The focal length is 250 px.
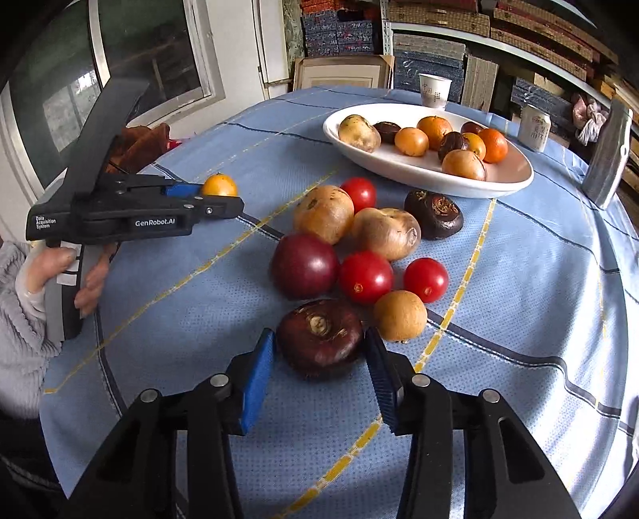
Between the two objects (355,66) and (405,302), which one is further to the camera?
(355,66)

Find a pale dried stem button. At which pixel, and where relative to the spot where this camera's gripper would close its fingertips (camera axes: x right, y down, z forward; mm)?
[319,324], offset (-2, -12, -16)

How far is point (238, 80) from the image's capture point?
3.431 ft

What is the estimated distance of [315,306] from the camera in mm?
121

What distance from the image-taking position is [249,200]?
223 mm

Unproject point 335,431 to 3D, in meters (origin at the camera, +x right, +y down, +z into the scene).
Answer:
(0.006, 0.073, 0.096)

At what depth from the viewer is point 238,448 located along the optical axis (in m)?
0.091

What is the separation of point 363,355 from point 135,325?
0.156m

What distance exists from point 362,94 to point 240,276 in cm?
57.2

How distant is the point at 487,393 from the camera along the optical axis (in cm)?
6.1

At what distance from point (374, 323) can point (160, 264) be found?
0.578 ft

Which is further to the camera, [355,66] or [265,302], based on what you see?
[355,66]

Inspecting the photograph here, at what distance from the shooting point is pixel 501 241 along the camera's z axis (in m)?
0.164

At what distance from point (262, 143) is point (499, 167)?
1.069 feet

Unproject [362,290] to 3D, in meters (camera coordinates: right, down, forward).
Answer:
(0.021, 0.009, 0.125)

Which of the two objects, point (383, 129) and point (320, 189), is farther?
point (383, 129)

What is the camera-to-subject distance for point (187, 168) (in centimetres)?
29.9

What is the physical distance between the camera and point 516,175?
0.193 metres
